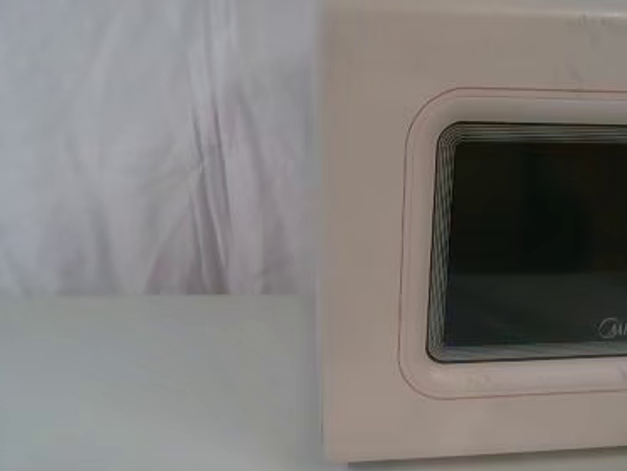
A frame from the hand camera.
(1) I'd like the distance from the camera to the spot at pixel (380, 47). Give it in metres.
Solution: In camera coordinates, the spot at pixel (380, 47) has a depth of 0.291 metres.
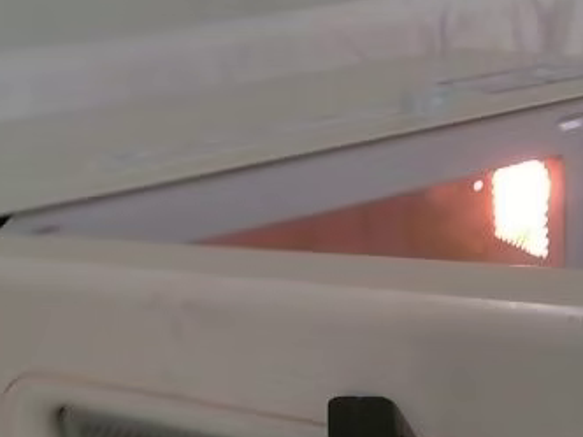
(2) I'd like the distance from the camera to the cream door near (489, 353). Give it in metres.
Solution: In camera coordinates, the cream door near (489, 353) has a depth of 0.164 metres.
